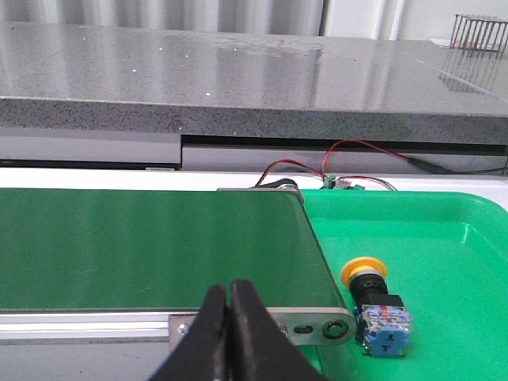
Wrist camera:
### Determine the left-right offset of the green tray @ (441, 243) from the fingertips. (Unit: centimeters)
From here, 21.6 centimetres right.

### How much reach is still needed along the approach axis to get level with the green tray @ (441, 243)? (Unit: centimeters)
30.4 centimetres forward.

